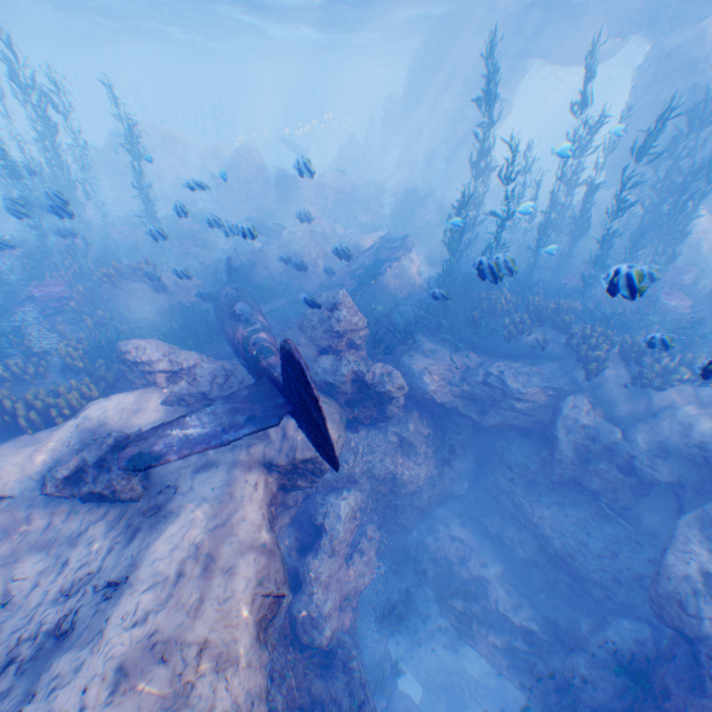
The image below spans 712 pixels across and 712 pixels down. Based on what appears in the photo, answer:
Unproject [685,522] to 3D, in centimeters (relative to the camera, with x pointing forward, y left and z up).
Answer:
(708, -656, -331)

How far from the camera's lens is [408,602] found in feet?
53.3

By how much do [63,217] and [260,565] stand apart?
10608 millimetres

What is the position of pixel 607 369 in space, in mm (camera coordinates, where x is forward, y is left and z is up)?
(9844, -6968, -385)

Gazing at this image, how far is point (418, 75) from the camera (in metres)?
29.4

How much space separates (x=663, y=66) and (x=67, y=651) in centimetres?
2725

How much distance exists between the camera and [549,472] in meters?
10.1

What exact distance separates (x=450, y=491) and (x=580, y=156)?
1415cm

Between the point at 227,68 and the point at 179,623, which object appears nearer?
the point at 179,623

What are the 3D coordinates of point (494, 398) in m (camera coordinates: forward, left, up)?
(10.27, -4.00, -1.24)

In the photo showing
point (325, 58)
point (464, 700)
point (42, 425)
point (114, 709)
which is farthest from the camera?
point (325, 58)

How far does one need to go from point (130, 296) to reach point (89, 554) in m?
9.50

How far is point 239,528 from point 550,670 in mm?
10037

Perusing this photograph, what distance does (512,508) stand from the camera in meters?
11.0

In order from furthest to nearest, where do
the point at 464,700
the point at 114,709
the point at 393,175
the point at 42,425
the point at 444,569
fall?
the point at 393,175, the point at 464,700, the point at 444,569, the point at 42,425, the point at 114,709

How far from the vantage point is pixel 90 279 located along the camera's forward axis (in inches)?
523

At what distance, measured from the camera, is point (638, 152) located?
9.96 metres

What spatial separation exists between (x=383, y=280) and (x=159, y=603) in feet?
39.3

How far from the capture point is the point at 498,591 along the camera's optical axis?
10.8 m

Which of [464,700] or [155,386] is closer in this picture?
[155,386]

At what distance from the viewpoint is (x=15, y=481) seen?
610cm

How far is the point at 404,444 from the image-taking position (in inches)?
407

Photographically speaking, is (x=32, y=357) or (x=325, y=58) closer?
(x=32, y=357)
